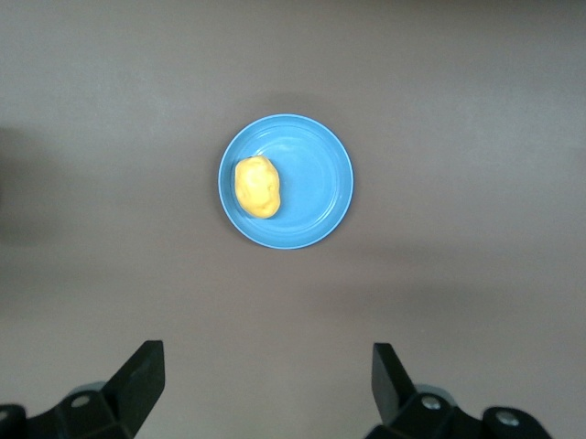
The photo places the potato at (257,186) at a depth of 49.1cm.
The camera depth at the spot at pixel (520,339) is 61.1cm.
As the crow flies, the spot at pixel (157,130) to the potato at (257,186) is 18.1cm.
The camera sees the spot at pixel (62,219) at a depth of 54.3cm.
